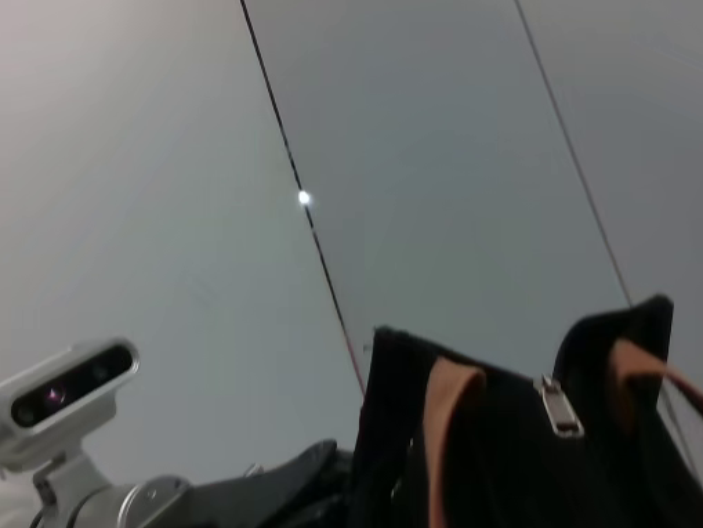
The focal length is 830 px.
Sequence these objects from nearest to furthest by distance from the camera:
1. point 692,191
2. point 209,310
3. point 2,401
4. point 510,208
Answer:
1. point 2,401
2. point 692,191
3. point 510,208
4. point 209,310

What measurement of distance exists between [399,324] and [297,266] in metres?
0.15

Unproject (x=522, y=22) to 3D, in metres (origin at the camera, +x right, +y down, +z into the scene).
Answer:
(0.146, -0.205, 0.716)

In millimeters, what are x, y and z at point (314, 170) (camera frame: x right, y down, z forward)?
(-43, -109, 978)

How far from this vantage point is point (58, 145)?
876 mm

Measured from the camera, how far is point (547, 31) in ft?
2.28

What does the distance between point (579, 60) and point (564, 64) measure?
0.02 m

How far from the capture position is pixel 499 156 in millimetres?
755

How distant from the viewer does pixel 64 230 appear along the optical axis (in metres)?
0.85

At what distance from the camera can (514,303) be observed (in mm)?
763

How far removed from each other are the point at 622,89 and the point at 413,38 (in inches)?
9.79

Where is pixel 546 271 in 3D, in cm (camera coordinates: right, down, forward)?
(17.1, 0.7, 73.1)

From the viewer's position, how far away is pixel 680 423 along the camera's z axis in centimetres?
68.4

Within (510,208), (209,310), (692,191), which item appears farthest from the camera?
(209,310)

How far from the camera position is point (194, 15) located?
1.00 metres

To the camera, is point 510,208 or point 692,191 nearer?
point 692,191

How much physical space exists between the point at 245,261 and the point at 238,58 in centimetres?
25.7

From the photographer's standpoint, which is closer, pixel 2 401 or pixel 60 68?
pixel 2 401

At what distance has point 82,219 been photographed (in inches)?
33.98

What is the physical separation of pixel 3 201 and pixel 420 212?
40.8 cm

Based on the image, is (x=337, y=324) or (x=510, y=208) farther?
(x=337, y=324)

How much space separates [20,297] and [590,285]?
0.53 meters

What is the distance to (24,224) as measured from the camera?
2.737 feet
